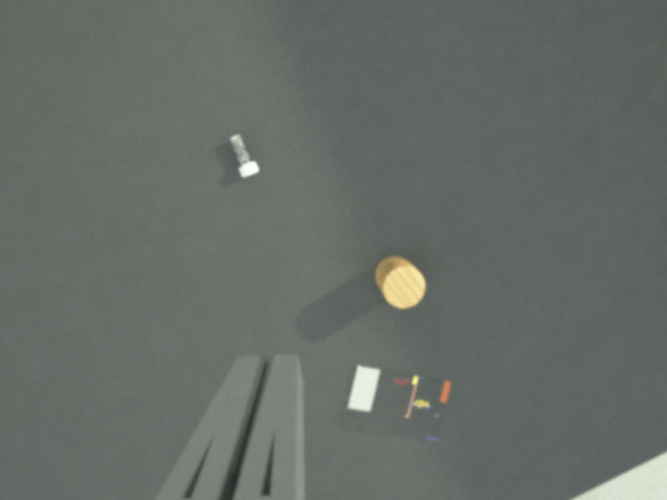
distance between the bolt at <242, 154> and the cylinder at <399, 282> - 6.0 inches
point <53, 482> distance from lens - 16.2 inches
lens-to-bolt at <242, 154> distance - 14.3 inches
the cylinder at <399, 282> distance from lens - 14.1 inches
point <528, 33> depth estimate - 14.5 inches
